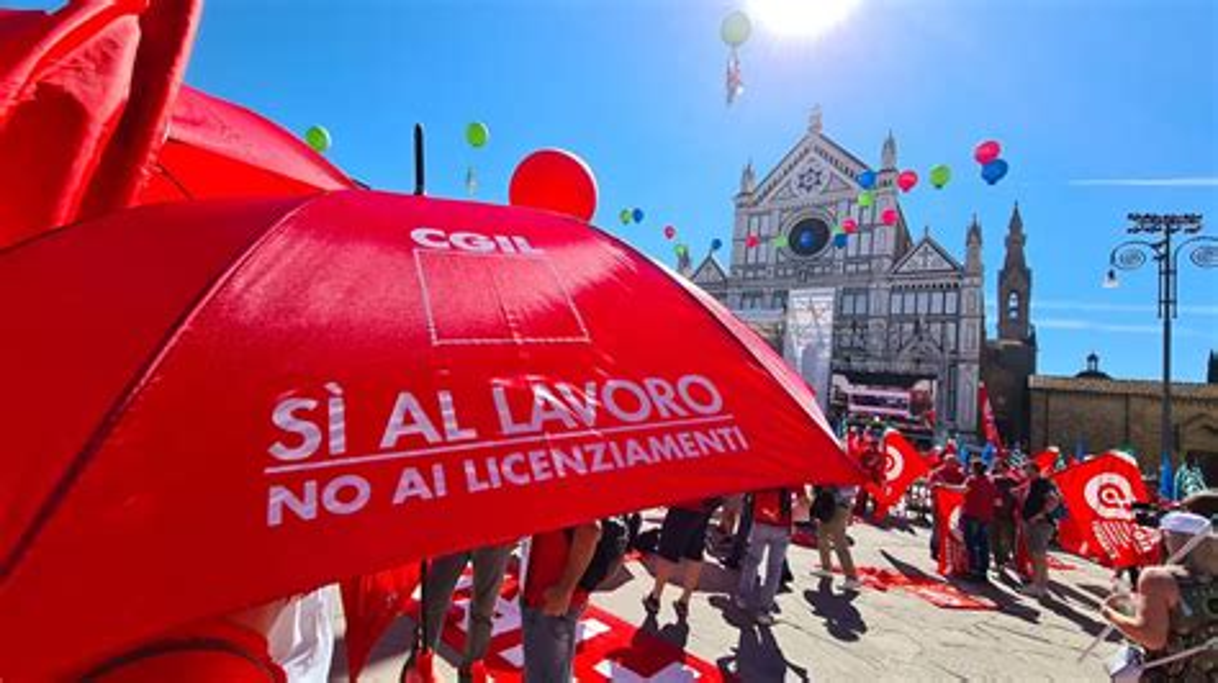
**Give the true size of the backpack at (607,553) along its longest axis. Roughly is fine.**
Roughly 44 cm at its longest.

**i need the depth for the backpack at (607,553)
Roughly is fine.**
About 418 cm from the camera.

